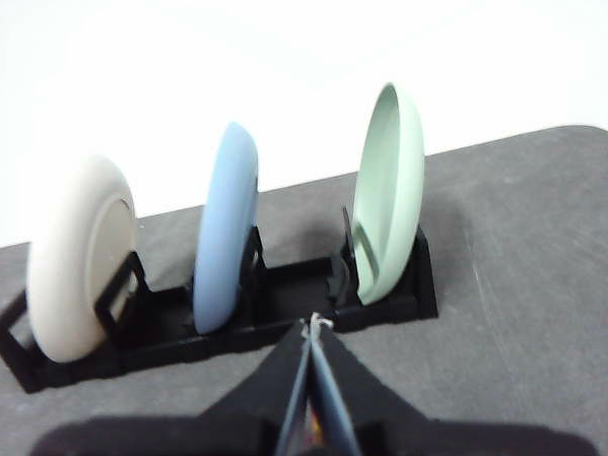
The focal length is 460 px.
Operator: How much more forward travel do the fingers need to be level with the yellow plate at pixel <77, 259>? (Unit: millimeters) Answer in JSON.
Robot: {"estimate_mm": 228}
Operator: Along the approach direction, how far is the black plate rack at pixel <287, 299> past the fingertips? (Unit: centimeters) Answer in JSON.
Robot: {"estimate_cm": 31.3}
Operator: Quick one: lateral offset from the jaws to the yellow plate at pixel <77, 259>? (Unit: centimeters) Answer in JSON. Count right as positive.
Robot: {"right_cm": -19.2}
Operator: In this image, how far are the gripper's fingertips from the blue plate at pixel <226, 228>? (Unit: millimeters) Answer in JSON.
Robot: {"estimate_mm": 233}
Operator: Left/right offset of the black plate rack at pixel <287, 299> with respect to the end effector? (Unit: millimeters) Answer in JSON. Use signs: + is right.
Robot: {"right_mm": -28}
